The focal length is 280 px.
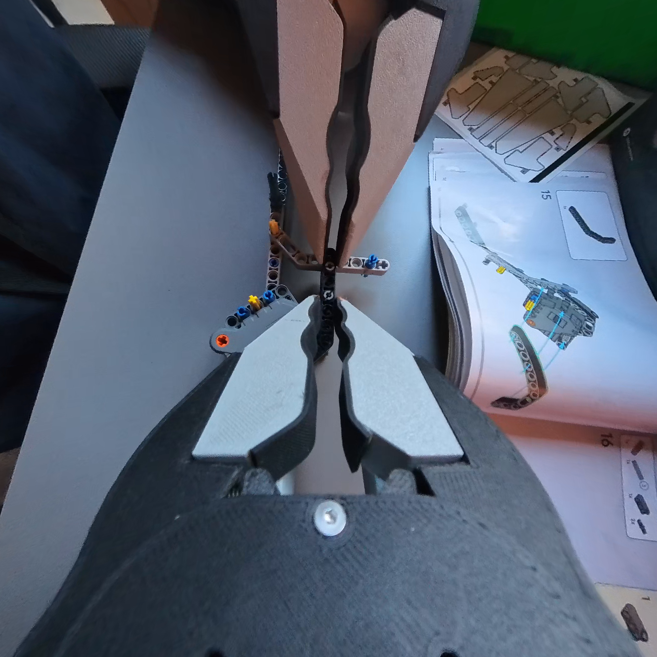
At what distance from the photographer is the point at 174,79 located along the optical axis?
22.3cm

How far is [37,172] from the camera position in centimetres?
19.0

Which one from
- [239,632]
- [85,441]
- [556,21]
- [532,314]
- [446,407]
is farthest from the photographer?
[556,21]

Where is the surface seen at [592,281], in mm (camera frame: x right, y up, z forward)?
(162, 29, 169)

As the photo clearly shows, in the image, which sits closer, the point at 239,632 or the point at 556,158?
the point at 239,632

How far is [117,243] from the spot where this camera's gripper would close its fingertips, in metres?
0.162

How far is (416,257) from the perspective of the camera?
187 mm

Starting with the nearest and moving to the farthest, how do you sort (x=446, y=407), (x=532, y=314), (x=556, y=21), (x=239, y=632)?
(x=239, y=632)
(x=446, y=407)
(x=532, y=314)
(x=556, y=21)

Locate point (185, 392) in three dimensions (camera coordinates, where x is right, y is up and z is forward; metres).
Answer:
(-0.090, -0.041, 0.174)

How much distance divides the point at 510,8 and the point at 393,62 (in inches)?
7.08

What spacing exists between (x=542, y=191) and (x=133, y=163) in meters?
0.298

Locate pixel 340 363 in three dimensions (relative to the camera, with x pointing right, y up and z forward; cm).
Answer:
(0.7, -2.2, 17.5)

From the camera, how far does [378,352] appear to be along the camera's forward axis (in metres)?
0.097

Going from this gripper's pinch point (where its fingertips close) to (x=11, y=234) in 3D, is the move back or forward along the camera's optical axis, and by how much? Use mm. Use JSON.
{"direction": "forward", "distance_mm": 26}

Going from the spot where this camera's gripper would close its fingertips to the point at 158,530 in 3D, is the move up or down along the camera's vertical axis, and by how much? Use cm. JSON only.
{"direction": "down", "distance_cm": 5.1}

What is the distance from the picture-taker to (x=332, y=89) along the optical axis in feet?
0.363

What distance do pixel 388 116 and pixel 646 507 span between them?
24.3cm

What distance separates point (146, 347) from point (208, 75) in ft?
0.730

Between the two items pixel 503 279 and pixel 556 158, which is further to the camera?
pixel 556 158

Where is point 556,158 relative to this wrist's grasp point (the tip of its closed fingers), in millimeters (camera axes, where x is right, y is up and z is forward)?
(164, 108, 45)

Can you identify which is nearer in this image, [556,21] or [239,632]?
[239,632]

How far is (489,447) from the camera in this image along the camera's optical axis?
6.6 centimetres

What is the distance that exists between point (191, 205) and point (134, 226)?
4.3 centimetres

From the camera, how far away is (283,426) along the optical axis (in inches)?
2.76

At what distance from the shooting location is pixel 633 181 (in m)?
0.180

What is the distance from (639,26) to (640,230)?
13.3 centimetres

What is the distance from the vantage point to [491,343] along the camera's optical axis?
0.131 m
